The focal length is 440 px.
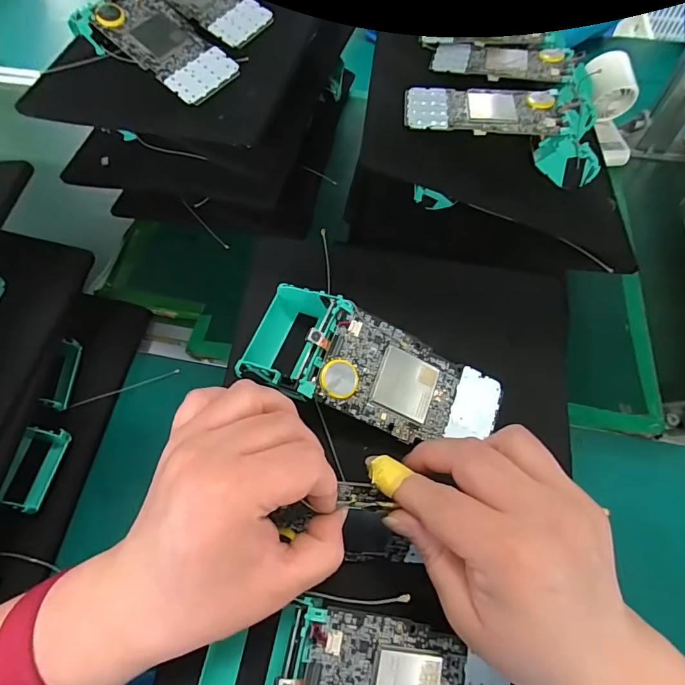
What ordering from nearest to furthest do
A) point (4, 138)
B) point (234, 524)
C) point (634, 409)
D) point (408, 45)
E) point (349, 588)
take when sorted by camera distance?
1. point (234, 524)
2. point (349, 588)
3. point (634, 409)
4. point (408, 45)
5. point (4, 138)

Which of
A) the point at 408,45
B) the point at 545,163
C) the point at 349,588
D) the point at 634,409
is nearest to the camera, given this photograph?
the point at 349,588

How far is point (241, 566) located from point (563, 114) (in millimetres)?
418

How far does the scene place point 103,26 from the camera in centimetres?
40.6

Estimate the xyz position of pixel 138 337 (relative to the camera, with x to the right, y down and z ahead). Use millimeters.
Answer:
(-226, -6, 491)

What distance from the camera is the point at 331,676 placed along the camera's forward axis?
0.22m

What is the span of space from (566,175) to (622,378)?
216 mm

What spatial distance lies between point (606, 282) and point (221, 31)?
492 mm

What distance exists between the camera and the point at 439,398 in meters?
0.30

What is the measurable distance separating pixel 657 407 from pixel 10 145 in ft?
3.17

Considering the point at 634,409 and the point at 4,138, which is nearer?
the point at 634,409

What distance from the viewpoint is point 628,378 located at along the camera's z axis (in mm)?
454

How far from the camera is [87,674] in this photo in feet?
0.60

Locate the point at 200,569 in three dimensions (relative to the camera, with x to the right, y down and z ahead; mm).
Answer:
(-57, 91, 178)

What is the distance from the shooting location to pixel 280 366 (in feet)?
1.05

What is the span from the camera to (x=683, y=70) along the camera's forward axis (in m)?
0.55

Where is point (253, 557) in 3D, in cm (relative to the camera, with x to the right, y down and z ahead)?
(-3.8, 9.1, 18.9)

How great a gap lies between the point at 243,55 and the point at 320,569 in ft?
1.48

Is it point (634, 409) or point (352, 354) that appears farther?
point (634, 409)

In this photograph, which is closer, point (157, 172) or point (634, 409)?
point (634, 409)

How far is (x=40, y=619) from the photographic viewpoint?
0.19 meters

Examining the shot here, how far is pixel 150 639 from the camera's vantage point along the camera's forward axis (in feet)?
0.59

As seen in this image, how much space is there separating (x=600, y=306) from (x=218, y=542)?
1.620 feet
